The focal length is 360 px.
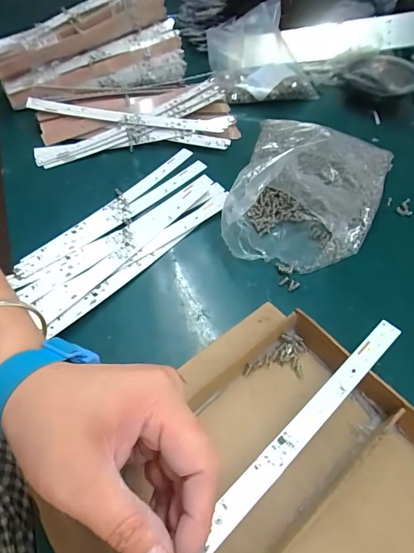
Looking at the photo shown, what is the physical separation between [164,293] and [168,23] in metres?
0.53

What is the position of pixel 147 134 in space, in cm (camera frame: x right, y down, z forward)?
(-8.9, -21.3, 53.5)

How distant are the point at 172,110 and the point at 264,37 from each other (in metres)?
0.29

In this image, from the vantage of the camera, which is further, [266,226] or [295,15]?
[295,15]

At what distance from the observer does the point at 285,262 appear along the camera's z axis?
0.40m

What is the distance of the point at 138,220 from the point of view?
427mm

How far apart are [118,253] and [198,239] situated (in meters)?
0.10

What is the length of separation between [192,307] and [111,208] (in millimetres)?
172

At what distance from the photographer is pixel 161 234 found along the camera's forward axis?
418 mm

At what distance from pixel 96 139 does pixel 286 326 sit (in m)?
0.40

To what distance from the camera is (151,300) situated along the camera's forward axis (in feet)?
1.22

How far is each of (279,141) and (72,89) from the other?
32.5 centimetres

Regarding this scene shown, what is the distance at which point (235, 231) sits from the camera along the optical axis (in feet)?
1.38

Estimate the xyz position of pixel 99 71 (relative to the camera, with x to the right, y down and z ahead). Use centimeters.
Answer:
(-18.1, -34.4, 60.3)

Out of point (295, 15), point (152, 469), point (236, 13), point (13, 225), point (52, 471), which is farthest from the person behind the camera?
point (295, 15)

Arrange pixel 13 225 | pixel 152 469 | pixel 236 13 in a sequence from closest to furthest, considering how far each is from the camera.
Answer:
pixel 152 469 → pixel 13 225 → pixel 236 13

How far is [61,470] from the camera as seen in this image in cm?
15.0

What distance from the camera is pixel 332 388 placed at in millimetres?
283

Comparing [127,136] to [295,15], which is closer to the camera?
[127,136]

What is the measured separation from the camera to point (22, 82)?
55.9 cm

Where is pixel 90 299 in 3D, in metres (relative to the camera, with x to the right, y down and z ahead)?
(-0.115, 0.023, 0.355)

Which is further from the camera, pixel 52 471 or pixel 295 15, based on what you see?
pixel 295 15

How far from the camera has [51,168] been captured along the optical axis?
495 millimetres
